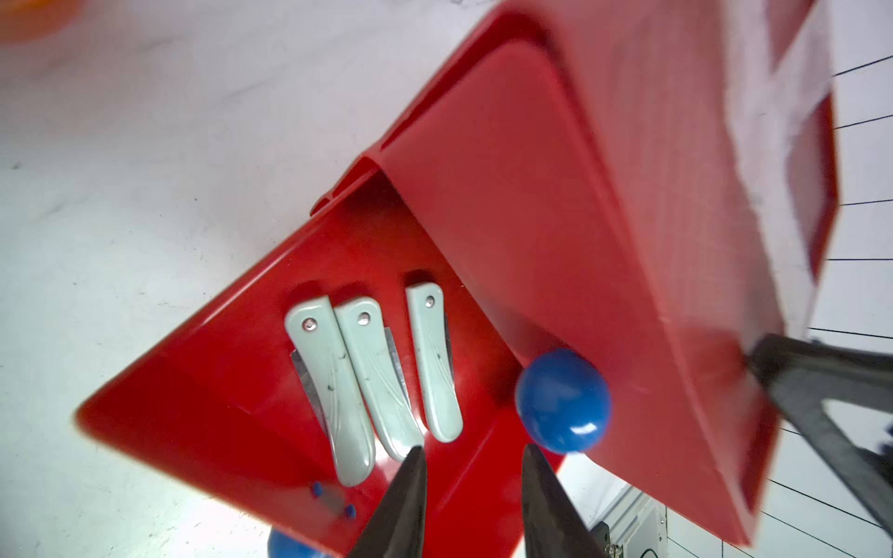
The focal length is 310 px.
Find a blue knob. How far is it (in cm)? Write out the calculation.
Pixel: (562, 401)
Endpoints: (530, 436), (596, 370)
Apparent size = √((596 − 530)² + (436 − 370)²) = 93 px
Real size ≈ 2.9 cm
Depth = focal length × real size / apparent size = 310 × 2.9 / 93 = 9.7 cm
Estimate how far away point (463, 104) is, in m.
0.068
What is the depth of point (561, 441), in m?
0.095
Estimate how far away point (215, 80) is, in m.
0.189
